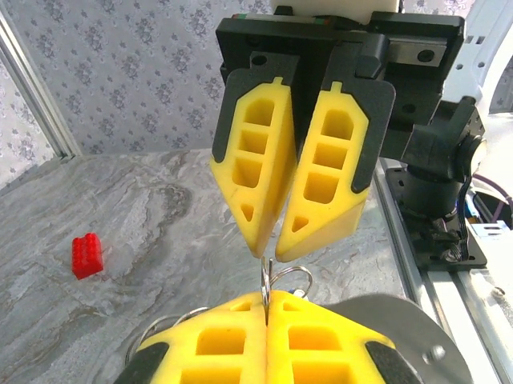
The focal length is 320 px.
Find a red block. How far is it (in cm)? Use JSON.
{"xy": [86, 248], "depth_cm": 41.5}
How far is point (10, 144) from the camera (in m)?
0.673
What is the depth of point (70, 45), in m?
0.660
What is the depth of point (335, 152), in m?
0.110
